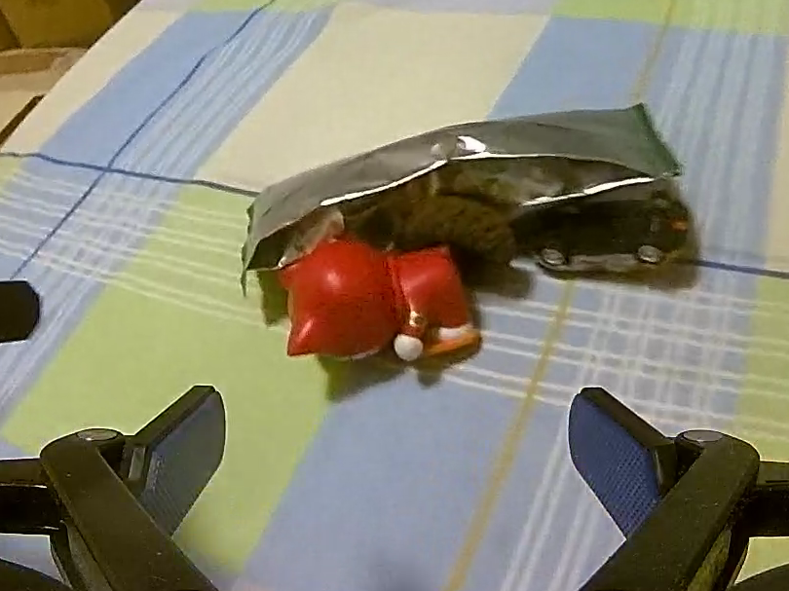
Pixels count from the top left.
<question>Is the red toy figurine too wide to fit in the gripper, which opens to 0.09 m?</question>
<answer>No</answer>
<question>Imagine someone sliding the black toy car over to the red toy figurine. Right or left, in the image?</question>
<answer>Left</answer>
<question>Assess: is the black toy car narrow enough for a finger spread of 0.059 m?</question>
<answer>Yes</answer>
